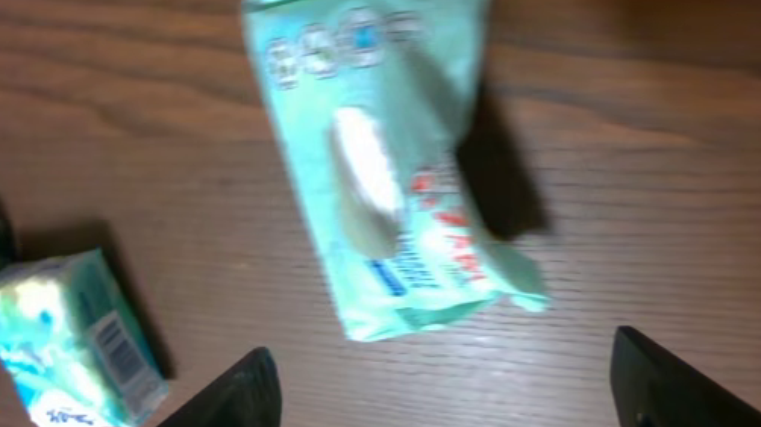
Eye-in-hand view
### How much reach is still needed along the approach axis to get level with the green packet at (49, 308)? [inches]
about 3 in

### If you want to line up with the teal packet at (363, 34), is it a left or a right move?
left

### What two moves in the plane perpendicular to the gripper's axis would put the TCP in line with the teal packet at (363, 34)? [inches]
1 in to the left; 2 in up

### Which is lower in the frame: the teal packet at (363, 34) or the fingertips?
the fingertips

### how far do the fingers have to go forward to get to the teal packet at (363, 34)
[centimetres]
about 6 cm

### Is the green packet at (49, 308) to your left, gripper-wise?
yes

